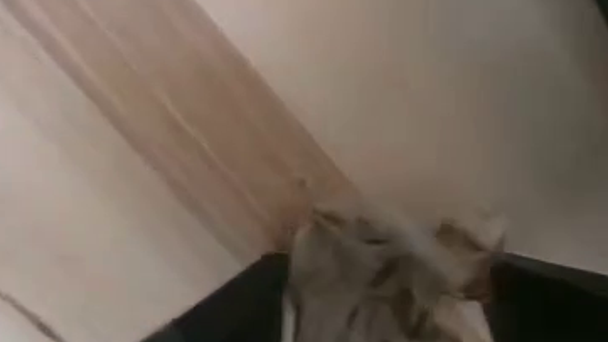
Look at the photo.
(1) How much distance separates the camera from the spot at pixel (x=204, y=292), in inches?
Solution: Looks like 4.7 inches.
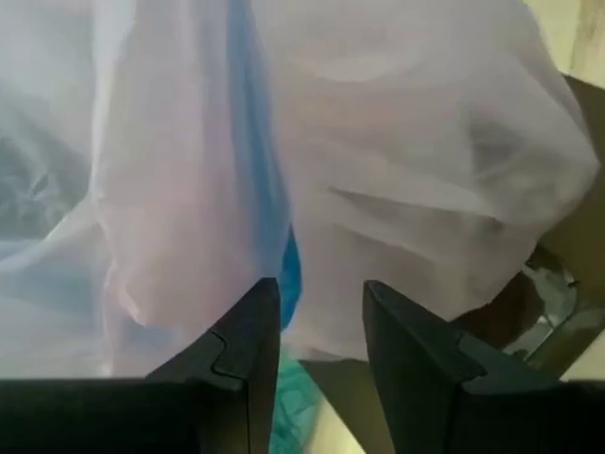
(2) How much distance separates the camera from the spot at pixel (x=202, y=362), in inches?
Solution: Looks like 2.5 inches.
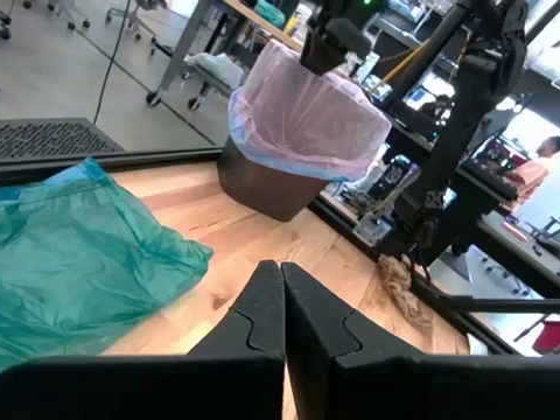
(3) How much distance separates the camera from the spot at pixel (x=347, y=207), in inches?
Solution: Looks like 36.9 inches.
